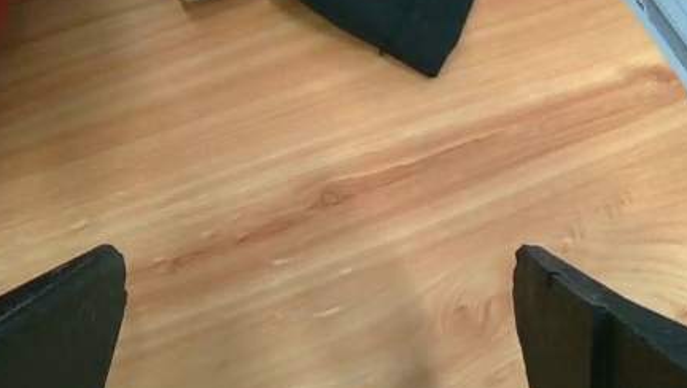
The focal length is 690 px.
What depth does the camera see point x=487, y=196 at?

Maybe 24 centimetres.

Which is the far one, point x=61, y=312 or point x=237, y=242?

The farther one is point x=237, y=242.

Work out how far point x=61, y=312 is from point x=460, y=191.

It comes to 15 centimetres.

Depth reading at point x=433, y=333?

The depth is 22 centimetres.

